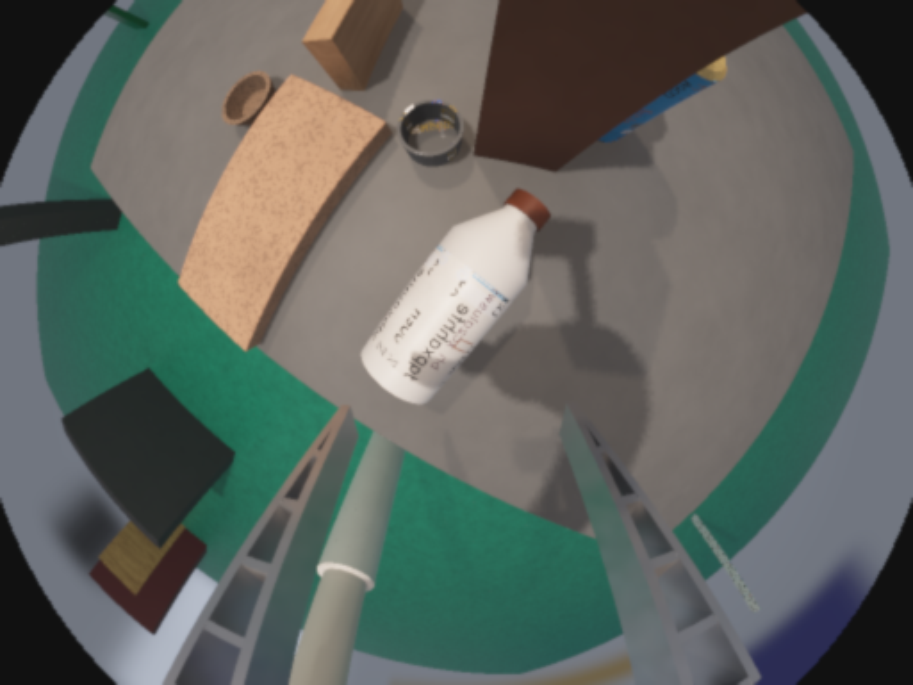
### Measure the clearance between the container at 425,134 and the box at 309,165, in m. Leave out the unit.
0.01

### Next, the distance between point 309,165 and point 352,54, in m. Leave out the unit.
0.09

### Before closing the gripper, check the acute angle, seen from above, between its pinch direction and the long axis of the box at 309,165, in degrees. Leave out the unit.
51

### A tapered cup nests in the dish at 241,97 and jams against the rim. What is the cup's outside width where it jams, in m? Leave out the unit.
0.05

